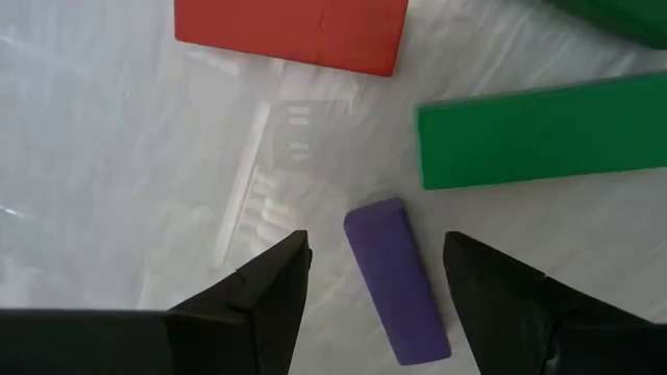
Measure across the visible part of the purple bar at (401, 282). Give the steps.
Real size ≈ 2.5 cm
Opposite edges: (370, 293), (427, 275)
Size in pixels = √((427 - 370)² + (293 - 275)²) = 60 px
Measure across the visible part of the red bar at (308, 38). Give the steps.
Real size ≈ 7.7 cm
Opposite edges: (175, 38), (400, 38)
Size in pixels = 400 - 175 = 225 px
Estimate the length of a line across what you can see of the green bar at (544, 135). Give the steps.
Real size ≈ 3.0 cm
Opposite edges: (540, 90), (548, 177)
Size in pixels = √((548 - 540)² + (177 - 90)²) = 87 px
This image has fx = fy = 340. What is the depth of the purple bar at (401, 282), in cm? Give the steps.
Depth = focal length × real size / size in pixels = 340 × 2.5 / 60 = 14.2 cm
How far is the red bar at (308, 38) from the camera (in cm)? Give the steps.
Depth = focal length × real size / size in pixels = 340 × 7.7 / 225 = 11.6 cm
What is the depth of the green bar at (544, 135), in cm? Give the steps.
Depth = focal length × real size / size in pixels = 340 × 3.0 / 87 = 11.7 cm
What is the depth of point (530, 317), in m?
0.063
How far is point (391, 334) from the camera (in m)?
0.150
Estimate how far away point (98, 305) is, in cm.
18.5
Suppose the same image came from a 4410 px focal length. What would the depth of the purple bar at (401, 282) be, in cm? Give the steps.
Depth = focal length × real size / size in pixels = 4410 × 2.5 / 60 = 183.8 cm
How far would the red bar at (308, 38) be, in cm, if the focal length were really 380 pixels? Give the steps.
Depth = focal length × real size / size in pixels = 380 × 7.7 / 225 = 13.0 cm
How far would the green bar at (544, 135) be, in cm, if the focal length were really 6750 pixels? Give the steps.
Depth = focal length × real size / size in pixels = 6750 × 3.0 / 87 = 232.8 cm
